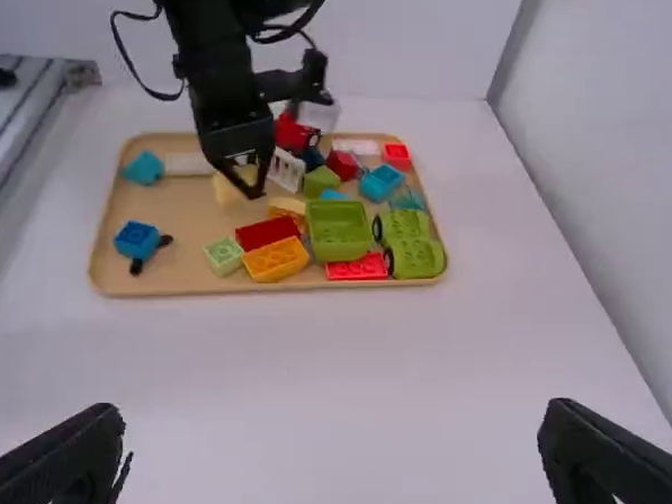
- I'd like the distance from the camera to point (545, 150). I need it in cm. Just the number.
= 64
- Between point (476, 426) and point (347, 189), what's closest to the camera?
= point (476, 426)
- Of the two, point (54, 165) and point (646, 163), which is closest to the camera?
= point (646, 163)
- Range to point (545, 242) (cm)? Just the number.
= 55
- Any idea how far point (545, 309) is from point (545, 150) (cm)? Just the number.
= 27
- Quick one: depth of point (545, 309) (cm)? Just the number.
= 48
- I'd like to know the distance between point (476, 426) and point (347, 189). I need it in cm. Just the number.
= 32
